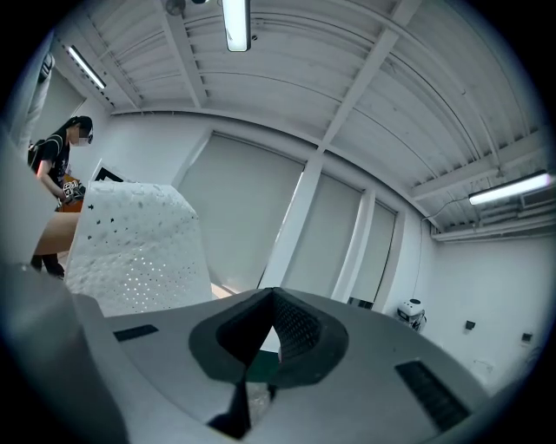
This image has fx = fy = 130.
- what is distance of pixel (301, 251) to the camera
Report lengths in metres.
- 1.578 metres
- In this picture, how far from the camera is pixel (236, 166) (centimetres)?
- 164.4 centimetres
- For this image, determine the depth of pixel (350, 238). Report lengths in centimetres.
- 167.1 centimetres
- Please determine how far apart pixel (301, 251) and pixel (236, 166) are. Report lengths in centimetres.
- 139.6 centimetres
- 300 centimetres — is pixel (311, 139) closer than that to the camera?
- Yes
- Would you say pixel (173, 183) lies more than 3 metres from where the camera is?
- No
